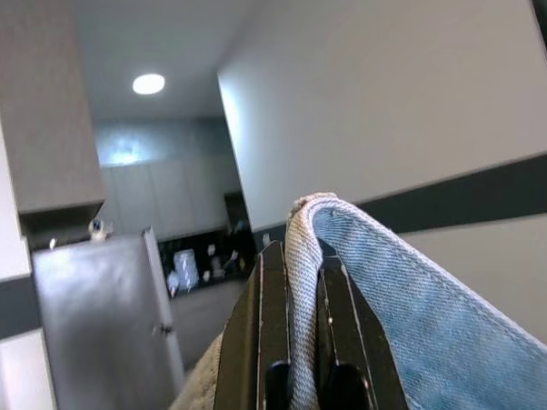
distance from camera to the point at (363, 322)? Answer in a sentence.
That's 7.4 cm.
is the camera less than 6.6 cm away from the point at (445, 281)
No
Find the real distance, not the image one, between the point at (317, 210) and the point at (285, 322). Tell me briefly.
3.7 cm or so.
